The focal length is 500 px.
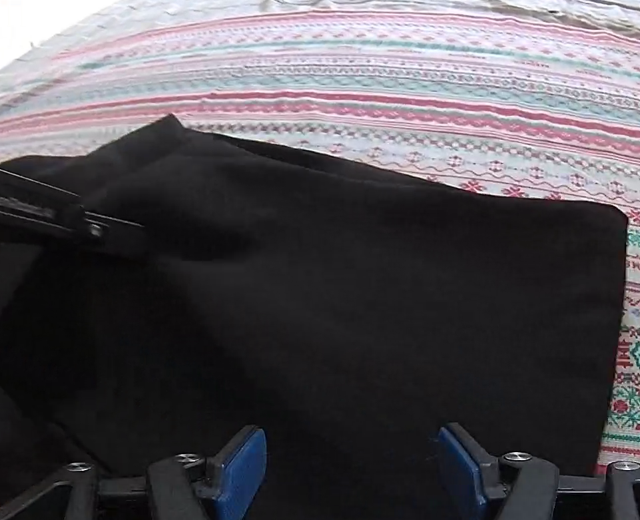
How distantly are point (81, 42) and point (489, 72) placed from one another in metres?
0.853

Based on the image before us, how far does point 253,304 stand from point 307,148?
0.183 m

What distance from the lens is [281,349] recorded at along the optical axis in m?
0.203

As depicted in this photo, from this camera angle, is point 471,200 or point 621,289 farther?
point 471,200

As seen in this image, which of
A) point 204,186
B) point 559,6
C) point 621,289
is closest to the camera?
point 621,289

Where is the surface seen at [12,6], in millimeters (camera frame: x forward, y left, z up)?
(1417, 1150, 974)

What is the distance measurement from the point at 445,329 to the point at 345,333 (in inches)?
1.66

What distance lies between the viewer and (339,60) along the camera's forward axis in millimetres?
509

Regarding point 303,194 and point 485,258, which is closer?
point 485,258

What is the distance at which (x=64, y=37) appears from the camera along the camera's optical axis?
98.5 cm

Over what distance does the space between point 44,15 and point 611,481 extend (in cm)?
213.9

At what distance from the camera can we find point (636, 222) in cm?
26.6

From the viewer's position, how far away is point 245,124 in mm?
422

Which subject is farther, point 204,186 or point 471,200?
point 204,186

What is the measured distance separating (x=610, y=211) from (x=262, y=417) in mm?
214

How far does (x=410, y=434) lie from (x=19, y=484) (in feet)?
0.537

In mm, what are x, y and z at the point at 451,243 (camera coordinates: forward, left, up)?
(240, -65, 9)

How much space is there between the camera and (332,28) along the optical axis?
0.607m

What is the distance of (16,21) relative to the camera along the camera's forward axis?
145.1 cm

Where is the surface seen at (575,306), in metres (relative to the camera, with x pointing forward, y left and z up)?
(0.196, -0.112, -0.018)

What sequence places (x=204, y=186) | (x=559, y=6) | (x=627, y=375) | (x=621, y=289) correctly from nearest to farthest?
(x=627, y=375)
(x=621, y=289)
(x=204, y=186)
(x=559, y=6)

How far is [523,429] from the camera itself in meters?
0.158

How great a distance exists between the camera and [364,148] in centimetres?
36.0
